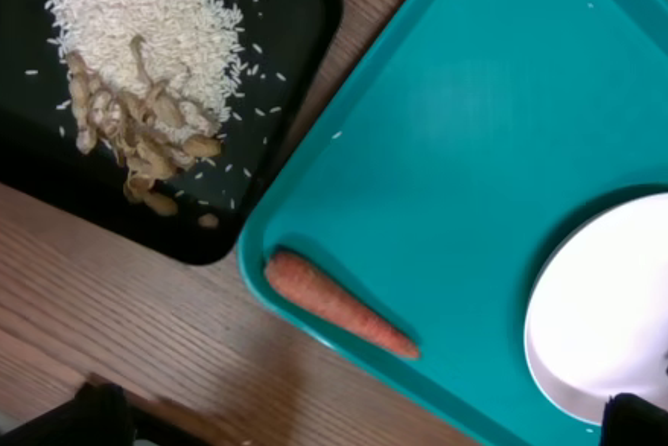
The remaining forward travel before the fingers are even with the carrot seen at (300,282) is 8 inches.
The round white plate seen at (656,291) lies roughly 13 inches from the fingertips.
